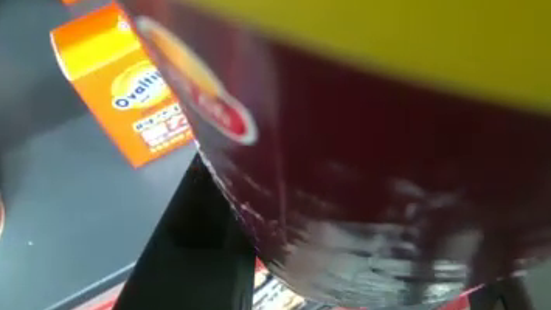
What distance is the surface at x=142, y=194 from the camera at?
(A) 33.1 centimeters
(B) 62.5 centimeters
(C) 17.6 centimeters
A
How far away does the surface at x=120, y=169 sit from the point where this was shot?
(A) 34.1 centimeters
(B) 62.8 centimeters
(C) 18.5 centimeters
A
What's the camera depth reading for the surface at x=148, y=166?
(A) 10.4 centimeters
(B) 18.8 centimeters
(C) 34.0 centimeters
C
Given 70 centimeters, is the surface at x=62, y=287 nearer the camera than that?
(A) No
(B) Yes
B
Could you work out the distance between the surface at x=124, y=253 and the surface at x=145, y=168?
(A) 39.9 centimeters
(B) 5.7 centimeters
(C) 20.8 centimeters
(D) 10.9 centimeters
B
